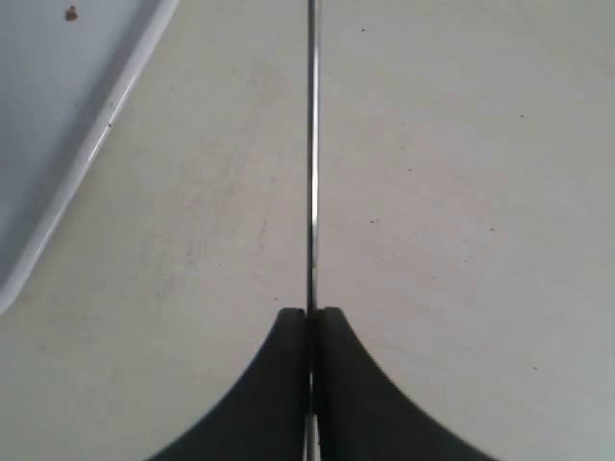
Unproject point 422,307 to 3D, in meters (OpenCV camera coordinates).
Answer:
(0.048, 0.040, 0.197)

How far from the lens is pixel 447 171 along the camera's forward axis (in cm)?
20.2

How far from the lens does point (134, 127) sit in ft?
0.687

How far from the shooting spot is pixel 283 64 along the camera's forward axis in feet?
0.689

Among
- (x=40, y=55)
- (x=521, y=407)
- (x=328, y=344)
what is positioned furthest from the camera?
(x=40, y=55)

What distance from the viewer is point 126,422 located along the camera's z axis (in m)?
0.198

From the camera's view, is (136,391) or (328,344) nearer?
(328,344)

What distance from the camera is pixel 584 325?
194mm

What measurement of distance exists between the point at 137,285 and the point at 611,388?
198 mm

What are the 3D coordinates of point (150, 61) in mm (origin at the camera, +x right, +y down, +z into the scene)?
(-69, -66, 211)

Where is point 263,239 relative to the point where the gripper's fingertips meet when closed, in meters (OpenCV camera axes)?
(-0.020, -0.021, 0.083)

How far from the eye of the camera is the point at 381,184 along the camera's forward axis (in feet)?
0.666

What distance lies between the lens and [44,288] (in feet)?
0.670

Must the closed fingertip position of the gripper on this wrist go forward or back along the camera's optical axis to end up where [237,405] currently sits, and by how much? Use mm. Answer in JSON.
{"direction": "back", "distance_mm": 45}

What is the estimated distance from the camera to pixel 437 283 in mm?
198

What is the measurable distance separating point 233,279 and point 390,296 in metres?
0.066

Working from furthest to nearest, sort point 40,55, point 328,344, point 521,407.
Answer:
point 40,55 → point 521,407 → point 328,344

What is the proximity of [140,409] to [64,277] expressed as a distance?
0.212 ft

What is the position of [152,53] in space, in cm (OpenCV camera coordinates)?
(-6.8, -6.9, 21.0)

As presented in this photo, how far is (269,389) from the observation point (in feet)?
0.262

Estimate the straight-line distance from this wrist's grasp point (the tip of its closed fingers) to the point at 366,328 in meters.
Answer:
0.082

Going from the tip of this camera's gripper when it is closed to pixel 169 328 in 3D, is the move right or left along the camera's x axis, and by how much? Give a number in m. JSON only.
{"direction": "left", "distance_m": 0.059}

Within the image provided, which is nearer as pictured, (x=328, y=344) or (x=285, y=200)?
(x=328, y=344)

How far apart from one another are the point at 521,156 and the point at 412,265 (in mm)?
65

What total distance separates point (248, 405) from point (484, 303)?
147mm

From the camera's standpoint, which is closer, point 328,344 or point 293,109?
point 328,344

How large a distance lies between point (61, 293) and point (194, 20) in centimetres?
13.2
